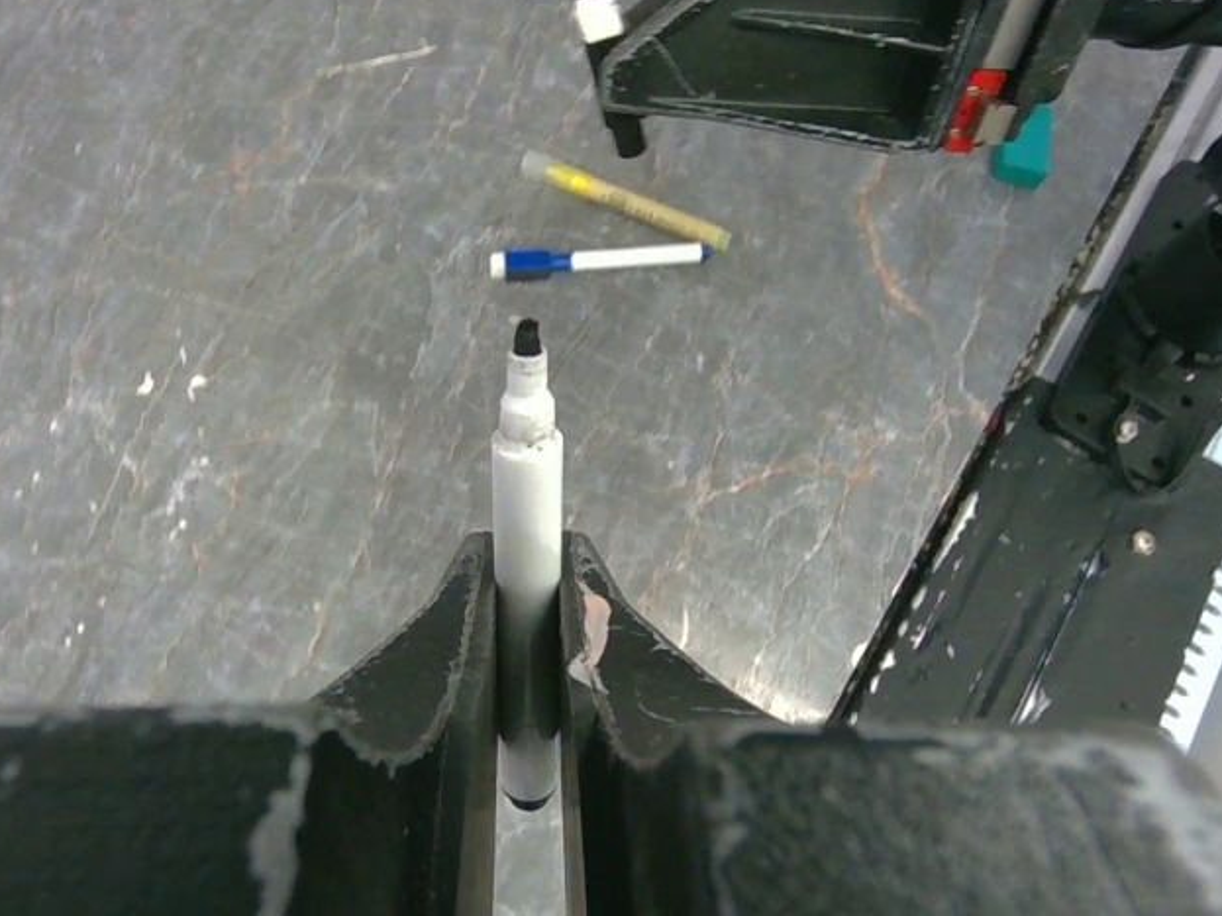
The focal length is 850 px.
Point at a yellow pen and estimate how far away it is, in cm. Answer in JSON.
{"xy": [542, 169], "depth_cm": 45.9}
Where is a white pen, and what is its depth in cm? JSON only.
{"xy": [524, 440], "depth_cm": 10.2}
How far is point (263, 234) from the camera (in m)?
0.445
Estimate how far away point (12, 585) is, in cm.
37.5
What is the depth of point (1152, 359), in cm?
41.7
